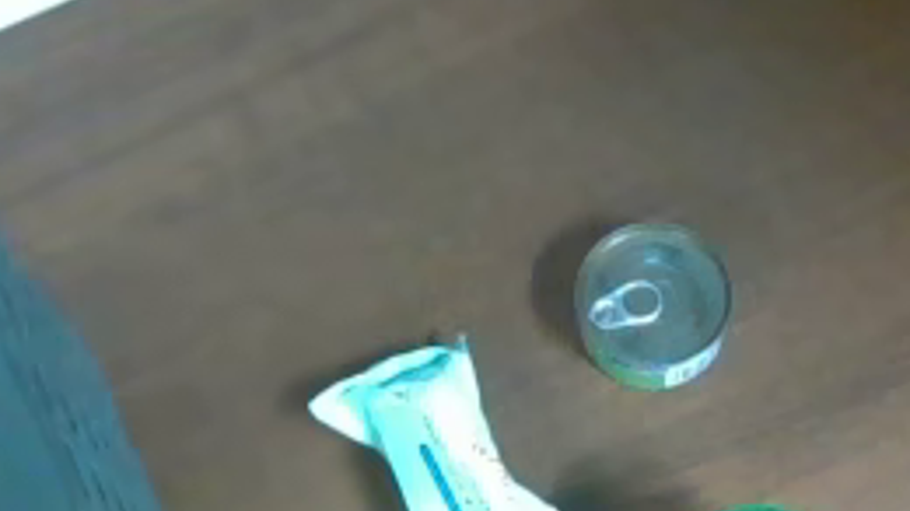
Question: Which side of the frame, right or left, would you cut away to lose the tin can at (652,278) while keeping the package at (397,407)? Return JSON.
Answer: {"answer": "right"}

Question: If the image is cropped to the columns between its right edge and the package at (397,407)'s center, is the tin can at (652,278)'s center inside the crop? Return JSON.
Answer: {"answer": "yes"}

